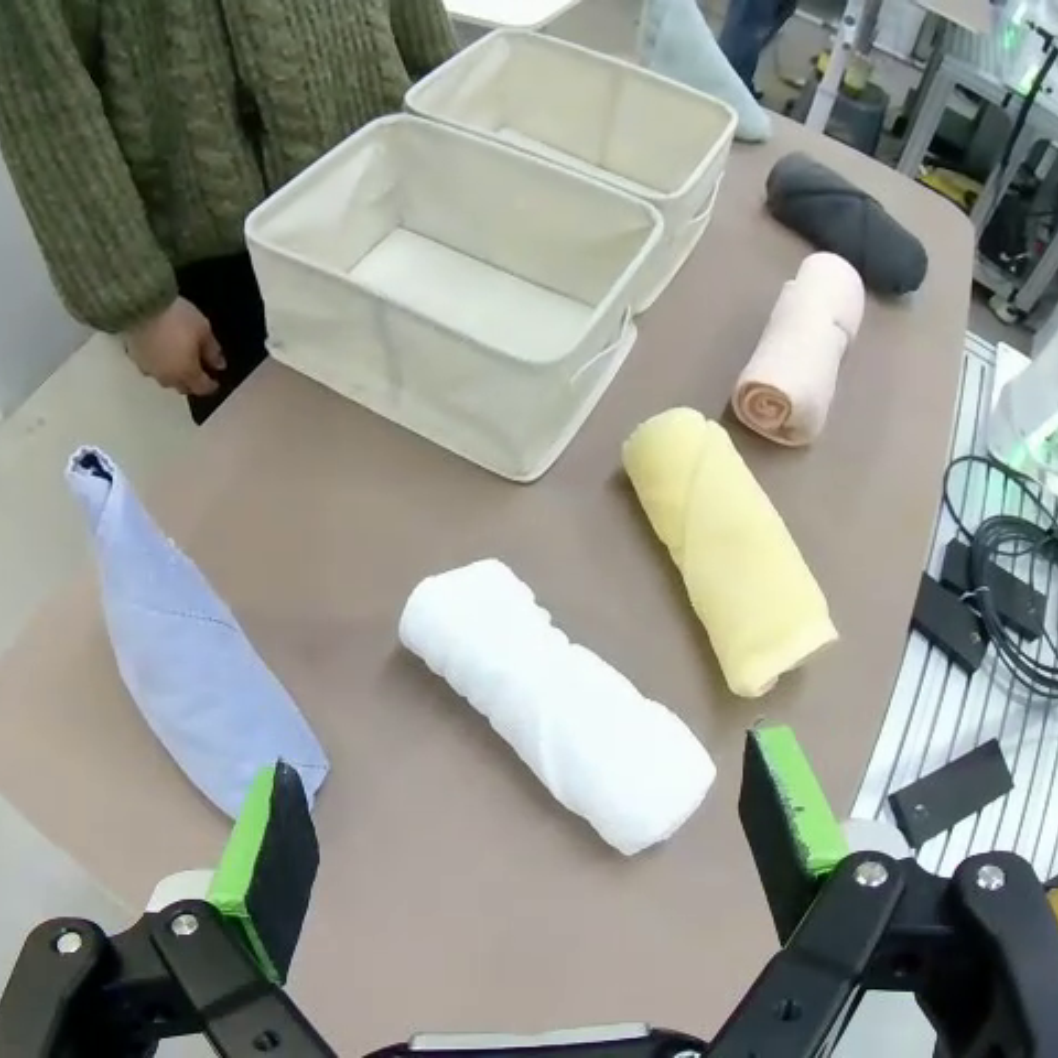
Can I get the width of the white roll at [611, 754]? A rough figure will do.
It's about 0.08 meters across.
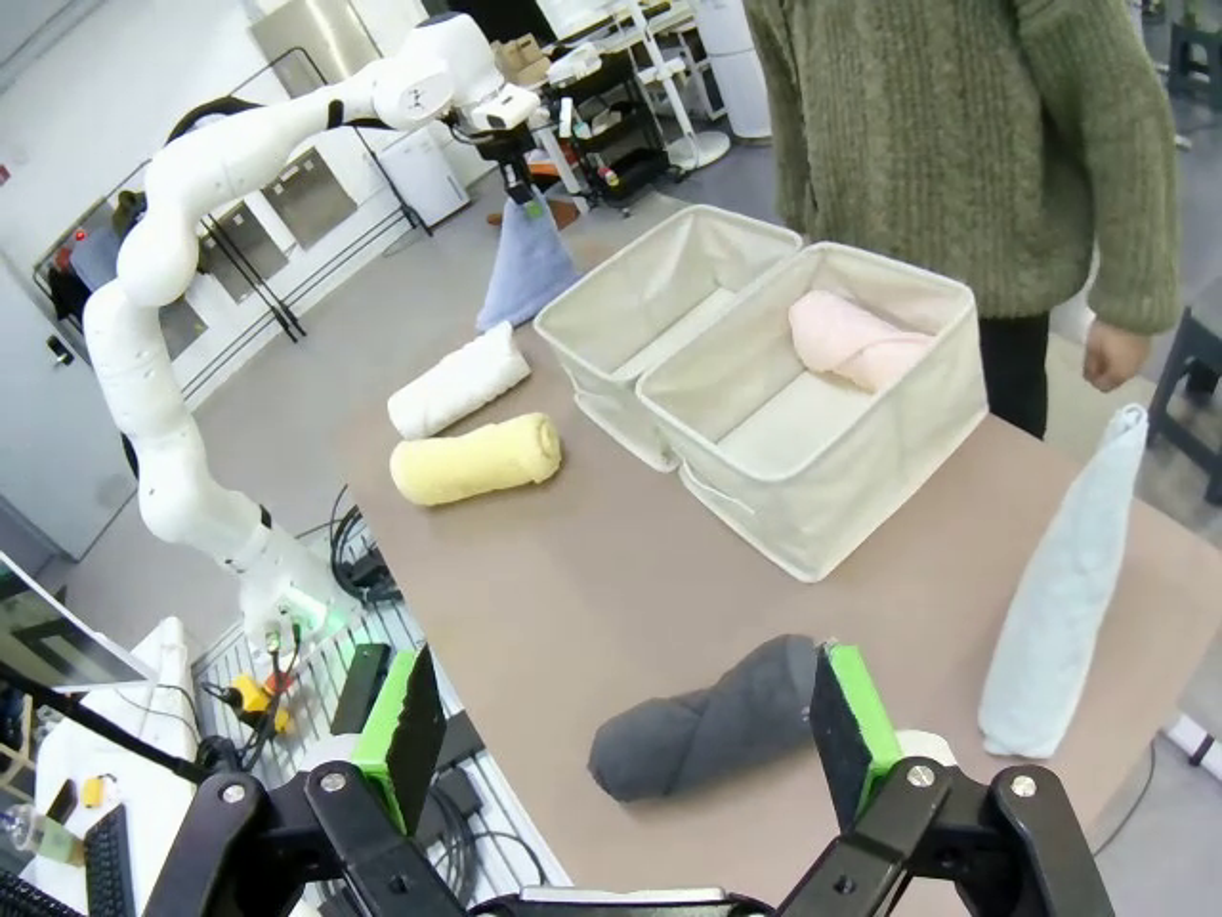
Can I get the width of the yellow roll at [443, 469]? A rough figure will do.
It's about 0.07 meters across.
